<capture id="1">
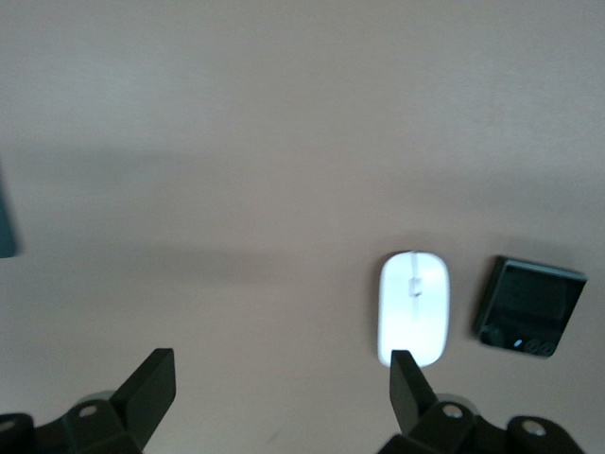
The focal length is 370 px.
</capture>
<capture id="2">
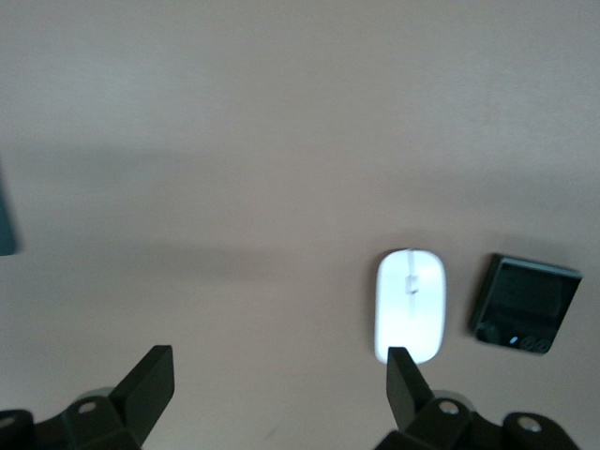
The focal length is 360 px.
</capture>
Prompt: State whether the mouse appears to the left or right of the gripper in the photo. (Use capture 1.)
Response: right

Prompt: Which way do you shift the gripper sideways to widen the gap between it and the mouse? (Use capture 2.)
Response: left

